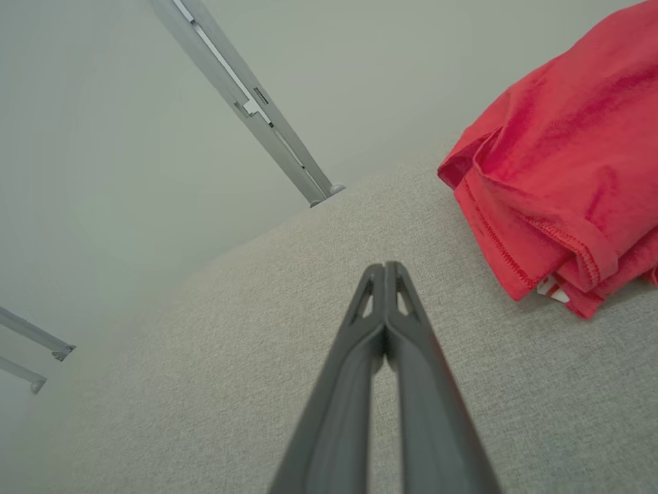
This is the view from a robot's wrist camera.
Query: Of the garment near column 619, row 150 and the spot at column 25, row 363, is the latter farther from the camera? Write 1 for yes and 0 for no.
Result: 1
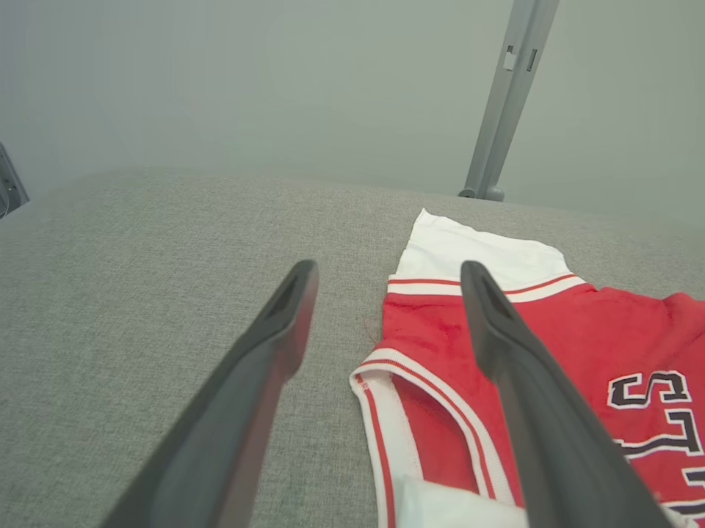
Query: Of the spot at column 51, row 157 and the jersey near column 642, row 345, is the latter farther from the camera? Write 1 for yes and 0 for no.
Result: 0
